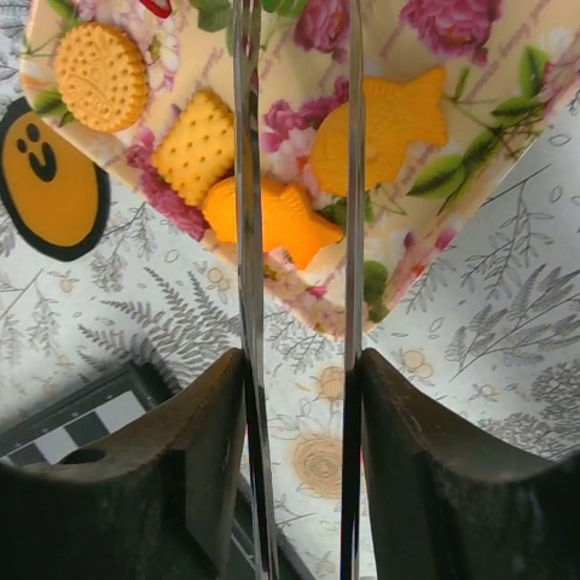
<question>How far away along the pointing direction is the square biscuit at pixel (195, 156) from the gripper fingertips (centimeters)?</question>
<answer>About 12.0 cm along the axis.</answer>
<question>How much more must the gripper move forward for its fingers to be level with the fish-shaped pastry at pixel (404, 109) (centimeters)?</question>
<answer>Looks like 9.7 cm.</answer>
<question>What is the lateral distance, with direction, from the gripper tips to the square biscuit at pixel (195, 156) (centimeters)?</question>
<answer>4.9 cm to the left, approximately.</answer>
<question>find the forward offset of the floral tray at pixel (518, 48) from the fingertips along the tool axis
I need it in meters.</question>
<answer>Around 0.106 m to go.</answer>
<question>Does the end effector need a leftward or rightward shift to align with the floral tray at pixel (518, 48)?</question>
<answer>Hmm, right.</answer>
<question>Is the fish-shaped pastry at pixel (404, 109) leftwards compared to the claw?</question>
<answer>Nope.</answer>
